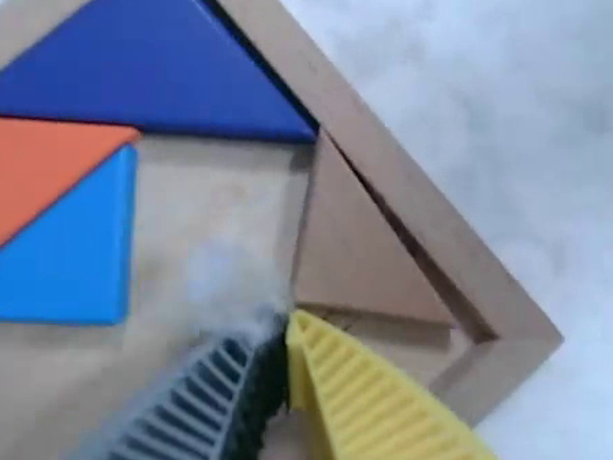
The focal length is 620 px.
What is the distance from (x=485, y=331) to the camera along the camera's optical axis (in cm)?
12.4

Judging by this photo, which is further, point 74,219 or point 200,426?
point 74,219

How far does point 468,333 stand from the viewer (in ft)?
0.412

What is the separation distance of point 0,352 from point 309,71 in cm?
8.2

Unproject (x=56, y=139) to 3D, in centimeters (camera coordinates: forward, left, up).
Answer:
(11.6, 4.7, 1.7)

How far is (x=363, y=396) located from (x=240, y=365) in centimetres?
2.6

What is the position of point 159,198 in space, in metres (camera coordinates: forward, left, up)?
(0.127, 0.030, 0.006)

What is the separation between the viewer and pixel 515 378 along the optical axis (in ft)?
0.402

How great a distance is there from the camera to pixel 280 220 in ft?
0.422

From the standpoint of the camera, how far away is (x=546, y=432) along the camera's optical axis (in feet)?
0.429

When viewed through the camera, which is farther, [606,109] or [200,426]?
[606,109]

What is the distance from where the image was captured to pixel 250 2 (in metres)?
0.119

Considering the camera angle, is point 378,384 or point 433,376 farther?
point 433,376

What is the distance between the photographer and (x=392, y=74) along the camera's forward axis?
0.131 m

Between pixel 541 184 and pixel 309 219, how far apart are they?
0.168 feet

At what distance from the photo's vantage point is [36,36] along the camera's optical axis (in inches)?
4.61

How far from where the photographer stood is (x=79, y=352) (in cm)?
12.5

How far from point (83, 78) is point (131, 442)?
0.067m

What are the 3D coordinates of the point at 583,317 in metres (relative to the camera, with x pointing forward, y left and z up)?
(0.132, -0.059, -0.019)

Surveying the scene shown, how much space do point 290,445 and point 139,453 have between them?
44mm

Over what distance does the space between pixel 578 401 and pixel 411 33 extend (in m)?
0.086
